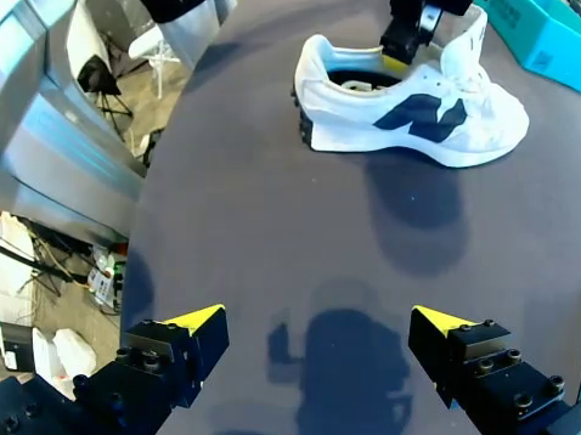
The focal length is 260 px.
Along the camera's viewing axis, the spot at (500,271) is 7.9 in out.
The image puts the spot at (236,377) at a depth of 9.0 in.
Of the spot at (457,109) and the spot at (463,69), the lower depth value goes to the spot at (463,69).
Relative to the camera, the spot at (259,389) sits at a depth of 8.6 in.
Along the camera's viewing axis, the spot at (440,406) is 6.7 in out.
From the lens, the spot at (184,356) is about 3.0 in away.
